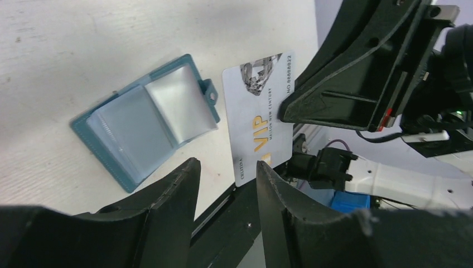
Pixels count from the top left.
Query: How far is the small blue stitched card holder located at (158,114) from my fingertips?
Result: Something like 6.8 inches.
